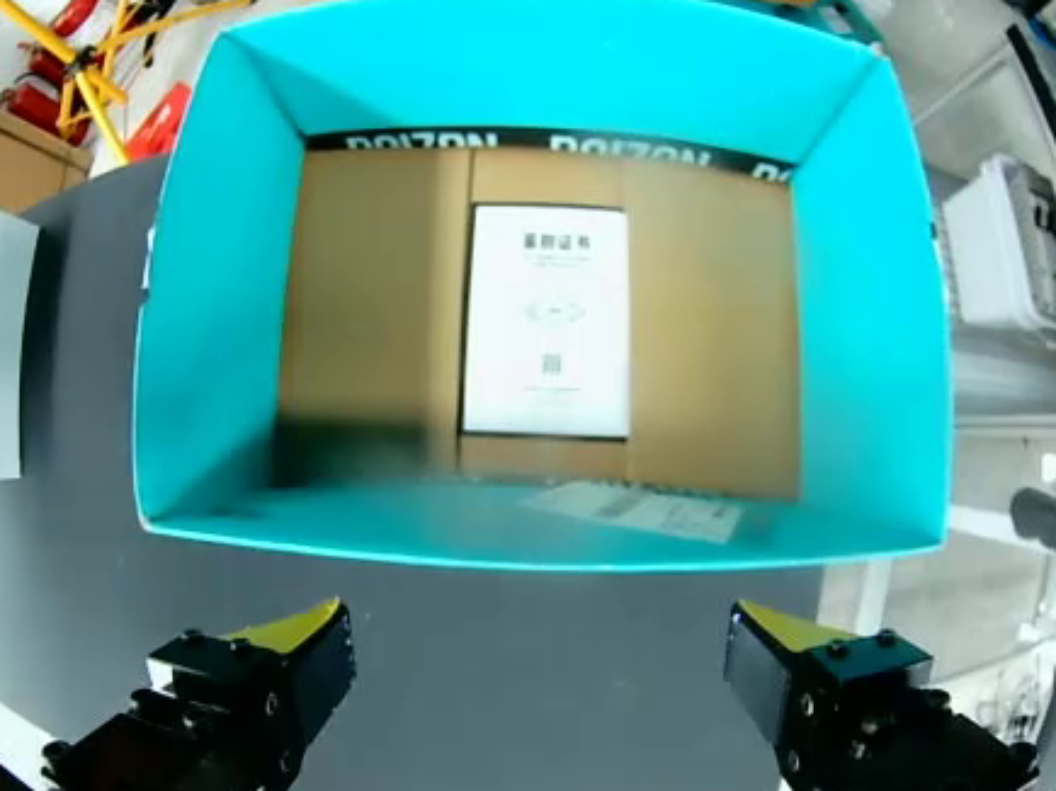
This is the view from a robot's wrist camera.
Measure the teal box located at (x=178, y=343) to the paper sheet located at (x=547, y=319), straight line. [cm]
Roughly 23.5 cm.
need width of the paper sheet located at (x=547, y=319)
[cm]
Roughly 11.0 cm.
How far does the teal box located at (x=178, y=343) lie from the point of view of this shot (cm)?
Roughly 21.9 cm.
